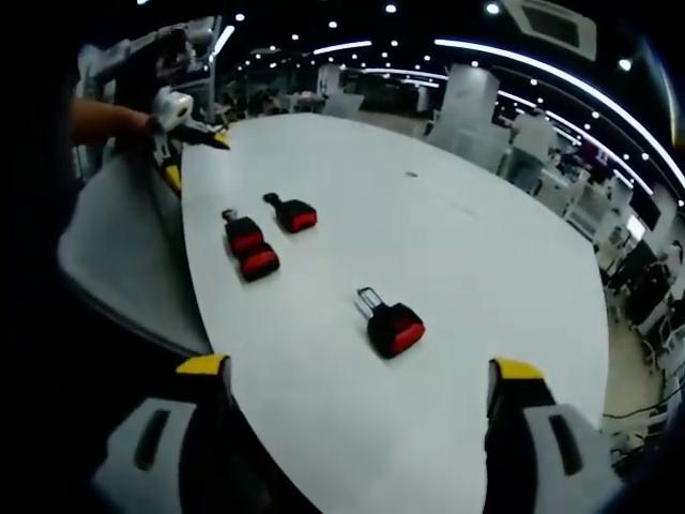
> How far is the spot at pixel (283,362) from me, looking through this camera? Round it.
About 0.20 meters from the camera.
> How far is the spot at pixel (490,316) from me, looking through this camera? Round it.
The camera is 0.27 meters from the spot at pixel (490,316).
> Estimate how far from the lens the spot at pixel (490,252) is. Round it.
Close to 0.38 meters.
